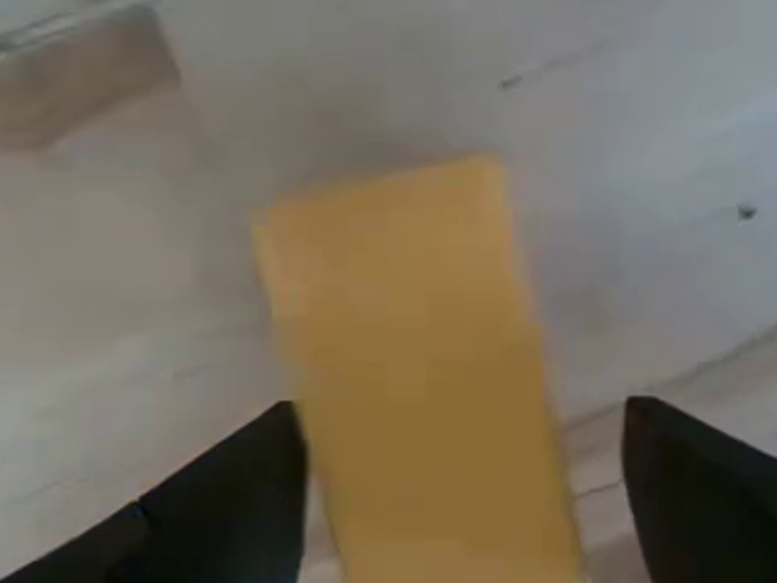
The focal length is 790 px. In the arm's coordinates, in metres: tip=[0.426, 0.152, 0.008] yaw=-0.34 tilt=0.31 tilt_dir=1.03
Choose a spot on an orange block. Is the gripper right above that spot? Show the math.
Orange block: pixel (421, 416)
Going straight down, the gripper lands at: (478, 430)
Gap right in the image ≈ -0.009 m
Gap up in the image ≈ 0.004 m
Image right, in the arm's axes = (cos(yaw), sin(yaw)) = (cos(-0.34), sin(-0.34)) = (0.943, -0.333)
Image up, in the arm's axes = (-sin(yaw), cos(yaw)) = (0.333, 0.943)
Move = gap right × image right + gap up × image up = -0.009 × (0.943, -0.333) + 0.004 × (0.333, 0.943) = (-0.007, 0.007) m
Target = tip + move = (0.426, 0.152) + (-0.007, 0.007) = (0.419, 0.159) m
Length of the move = √((-0.007)² + 0.007²) = 0.010 m
Lined up (within 0.02 m)? 0.010 < 0.02, so yes
